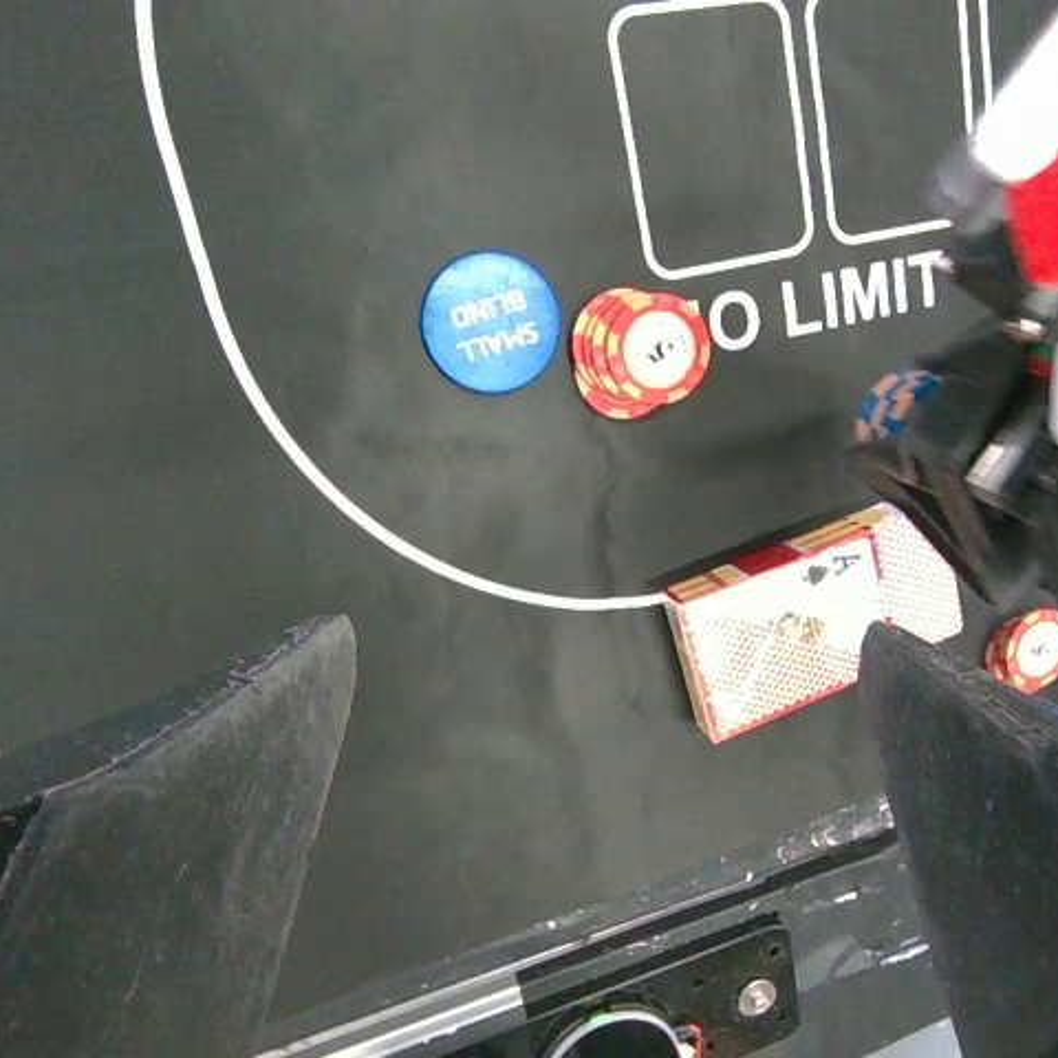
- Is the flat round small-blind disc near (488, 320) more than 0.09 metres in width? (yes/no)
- No
